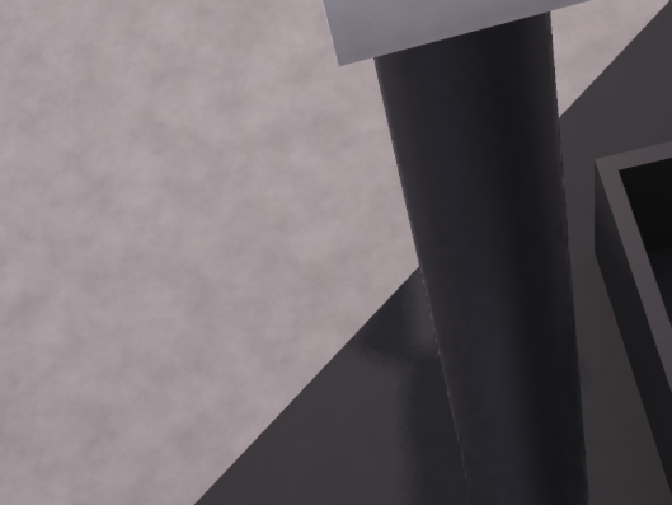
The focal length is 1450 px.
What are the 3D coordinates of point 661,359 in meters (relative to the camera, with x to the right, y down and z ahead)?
(0.190, 0.062, 0.855)

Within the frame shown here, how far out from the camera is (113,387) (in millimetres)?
1863

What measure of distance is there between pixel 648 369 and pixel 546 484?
0.284 metres

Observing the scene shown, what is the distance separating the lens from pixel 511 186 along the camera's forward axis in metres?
0.480

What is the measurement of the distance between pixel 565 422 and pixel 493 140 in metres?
0.198

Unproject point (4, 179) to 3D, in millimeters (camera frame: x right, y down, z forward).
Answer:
(-472, -103, 2055)

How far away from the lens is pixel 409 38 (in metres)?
0.411

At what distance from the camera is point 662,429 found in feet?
2.988

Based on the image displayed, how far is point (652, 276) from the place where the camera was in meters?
0.882

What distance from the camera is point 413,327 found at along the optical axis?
102.4cm

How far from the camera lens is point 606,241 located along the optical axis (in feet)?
3.154

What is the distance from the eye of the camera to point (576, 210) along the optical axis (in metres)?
1.051

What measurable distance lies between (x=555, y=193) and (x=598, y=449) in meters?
0.489

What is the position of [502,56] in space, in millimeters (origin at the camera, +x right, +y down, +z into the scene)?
(50, -58, 433)

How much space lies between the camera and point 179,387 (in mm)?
1849
